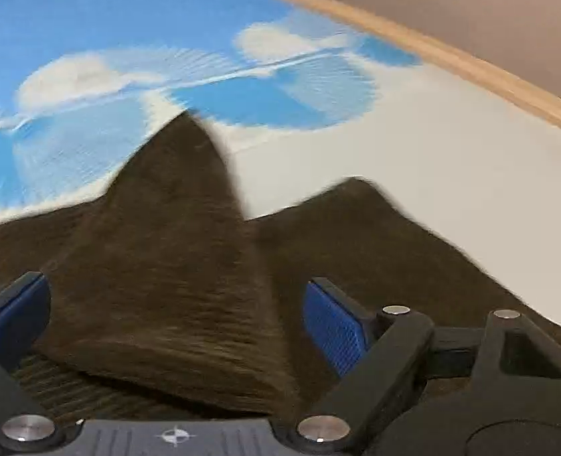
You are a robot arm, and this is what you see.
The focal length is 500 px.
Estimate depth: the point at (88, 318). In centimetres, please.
25.2cm
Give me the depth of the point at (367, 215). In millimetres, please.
364mm
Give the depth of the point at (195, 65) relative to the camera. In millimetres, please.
606mm
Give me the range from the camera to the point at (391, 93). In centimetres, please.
58.8cm
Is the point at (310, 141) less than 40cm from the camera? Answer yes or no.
no
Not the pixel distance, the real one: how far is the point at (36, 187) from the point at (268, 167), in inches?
7.7in
